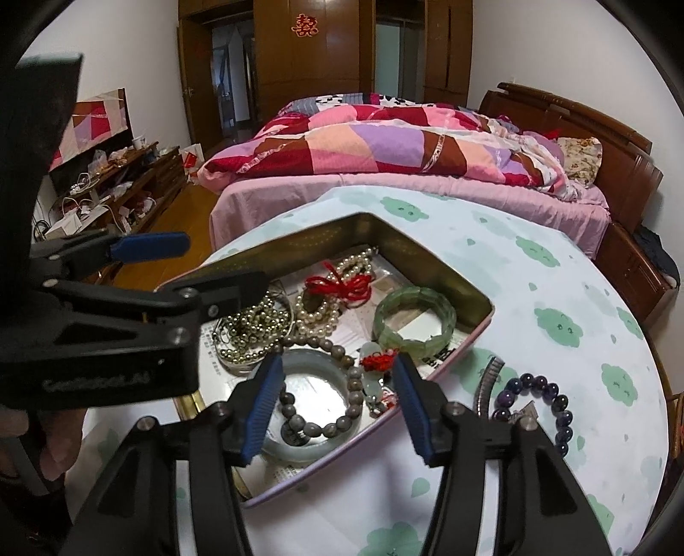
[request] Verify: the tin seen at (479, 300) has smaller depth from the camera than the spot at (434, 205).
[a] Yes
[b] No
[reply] [a] Yes
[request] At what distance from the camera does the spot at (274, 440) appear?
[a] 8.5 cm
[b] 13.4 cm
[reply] [b] 13.4 cm
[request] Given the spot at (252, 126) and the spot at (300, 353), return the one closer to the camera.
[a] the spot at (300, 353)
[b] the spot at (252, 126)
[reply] [a] the spot at (300, 353)
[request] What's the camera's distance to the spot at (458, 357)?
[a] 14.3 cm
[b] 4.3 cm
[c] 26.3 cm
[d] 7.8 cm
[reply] [a] 14.3 cm
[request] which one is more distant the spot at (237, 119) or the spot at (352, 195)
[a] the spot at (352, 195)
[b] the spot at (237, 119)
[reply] [b] the spot at (237, 119)
